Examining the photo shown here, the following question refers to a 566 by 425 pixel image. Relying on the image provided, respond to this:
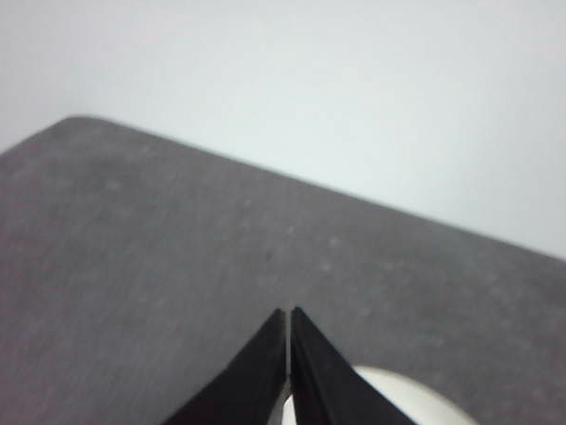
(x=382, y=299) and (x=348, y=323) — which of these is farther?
(x=382, y=299)

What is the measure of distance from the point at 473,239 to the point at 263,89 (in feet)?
1.547

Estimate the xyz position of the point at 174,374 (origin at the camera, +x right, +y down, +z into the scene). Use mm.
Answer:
(-83, 124, 328)

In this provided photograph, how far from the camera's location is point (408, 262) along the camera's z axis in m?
0.626

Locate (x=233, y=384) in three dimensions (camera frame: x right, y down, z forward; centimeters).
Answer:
(-1.0, 3.3, 8.2)

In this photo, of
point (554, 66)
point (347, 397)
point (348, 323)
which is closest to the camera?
point (347, 397)

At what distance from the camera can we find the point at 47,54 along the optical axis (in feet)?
2.209

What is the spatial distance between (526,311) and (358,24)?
490 mm

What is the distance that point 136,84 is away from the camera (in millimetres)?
698

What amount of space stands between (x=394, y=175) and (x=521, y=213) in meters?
0.264

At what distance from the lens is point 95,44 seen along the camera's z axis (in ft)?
2.193

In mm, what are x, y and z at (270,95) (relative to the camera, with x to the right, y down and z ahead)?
(-20, -192, 706)

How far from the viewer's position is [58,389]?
28.9cm

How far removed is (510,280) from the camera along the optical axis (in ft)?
2.261

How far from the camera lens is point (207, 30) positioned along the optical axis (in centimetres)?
65.9

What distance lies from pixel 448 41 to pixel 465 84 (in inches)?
2.97

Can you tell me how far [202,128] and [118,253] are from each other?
351 millimetres

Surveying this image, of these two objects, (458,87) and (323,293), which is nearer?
(323,293)

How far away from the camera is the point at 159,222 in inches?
20.04

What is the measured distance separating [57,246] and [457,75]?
0.620 meters

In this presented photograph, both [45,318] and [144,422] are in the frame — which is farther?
[45,318]

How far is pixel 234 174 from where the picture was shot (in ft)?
2.322

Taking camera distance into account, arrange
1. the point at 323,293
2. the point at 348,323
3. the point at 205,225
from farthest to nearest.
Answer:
the point at 205,225
the point at 323,293
the point at 348,323
